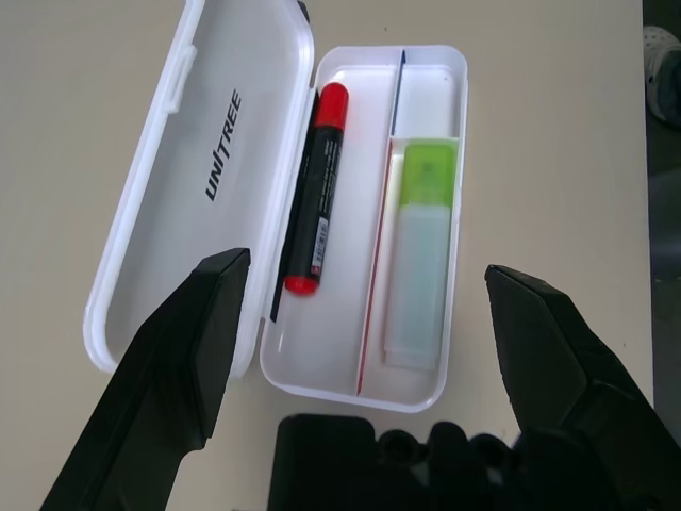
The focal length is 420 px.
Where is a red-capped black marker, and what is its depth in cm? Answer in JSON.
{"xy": [311, 236], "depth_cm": 21.2}
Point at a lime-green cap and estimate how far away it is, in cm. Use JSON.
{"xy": [429, 160], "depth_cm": 21.8}
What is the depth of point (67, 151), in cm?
29.0
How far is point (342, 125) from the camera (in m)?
0.237
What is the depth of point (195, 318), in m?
0.085
